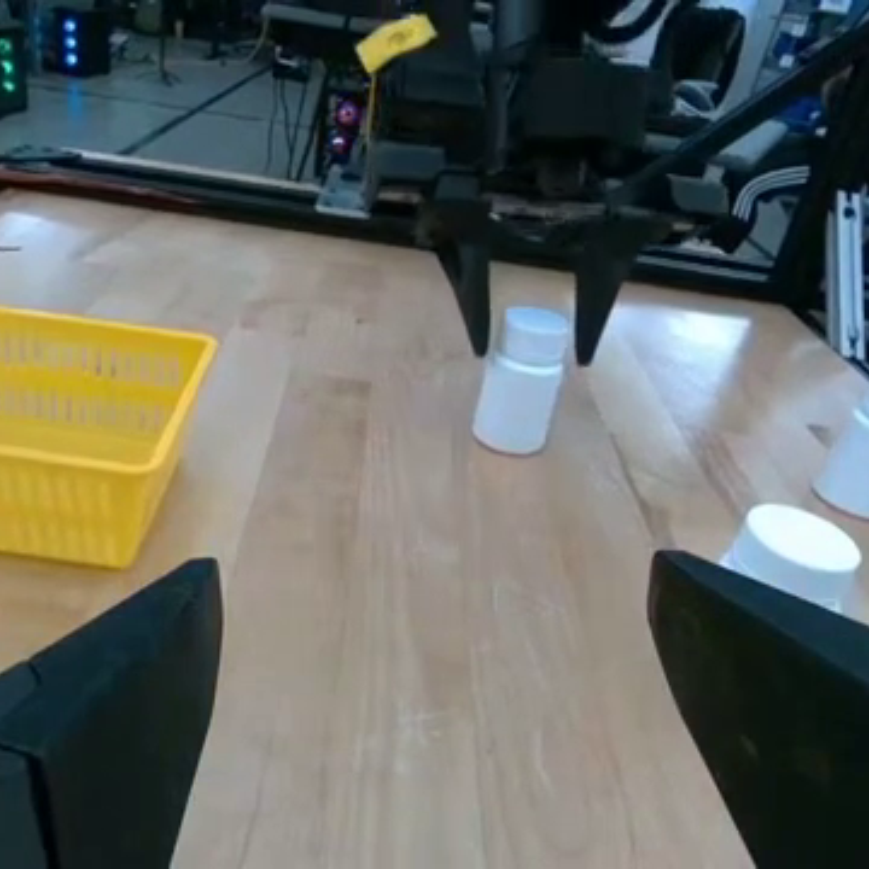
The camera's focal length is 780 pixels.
Work out how far the basket is from the camera's viewpoint. (Unit: cm)
Answer:
Approx. 36.6 cm.
Estimate the physical length of the white bottle located at (x=522, y=385) from the picture. (Unit: cm)
Answer:
Approx. 7.6 cm.
Determine the physical width of the white bottle located at (x=522, y=385). (Unit: cm)
Answer:
Approx. 3.8 cm.
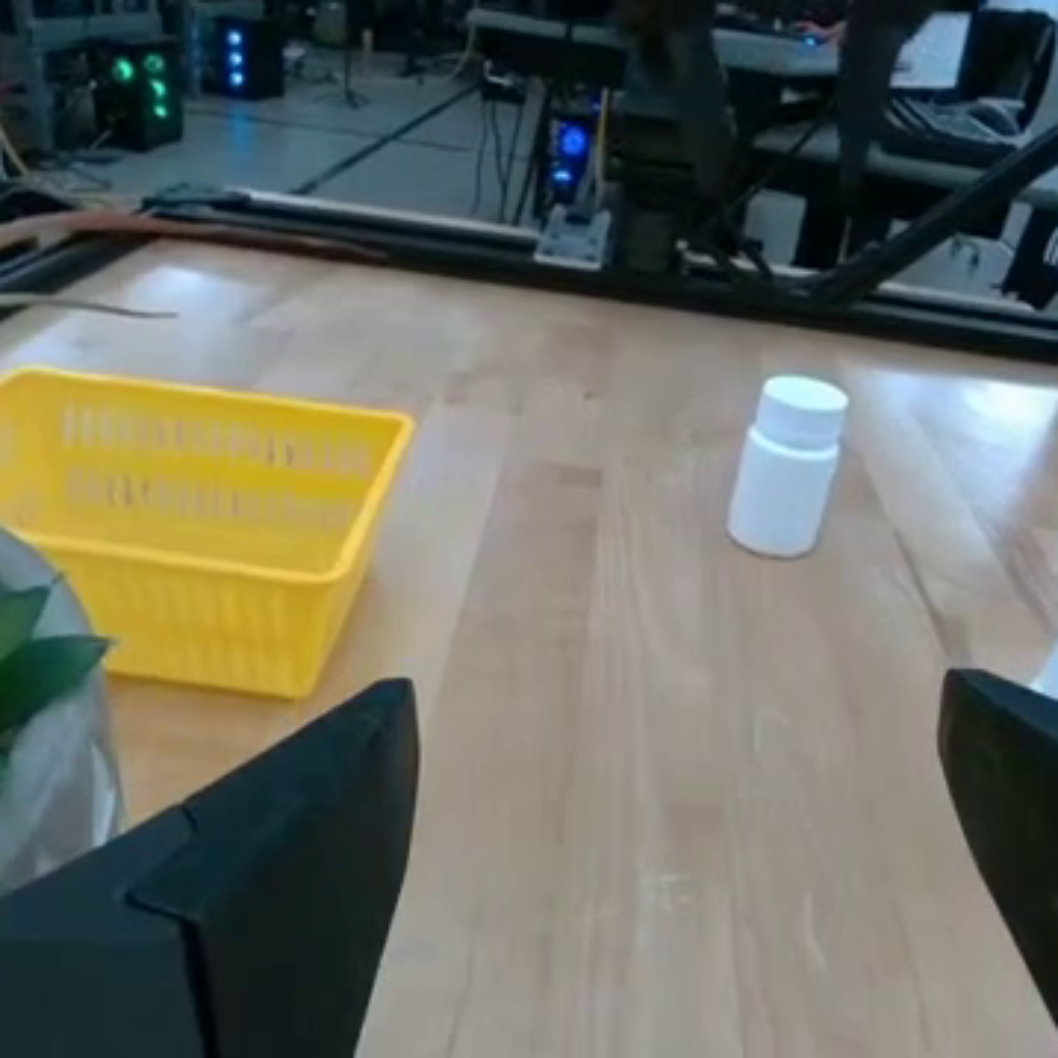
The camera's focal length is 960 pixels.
Work out how far the basket is from the camera's viewpoint. (Unit: cm)
Answer:
Approx. 36.8 cm.
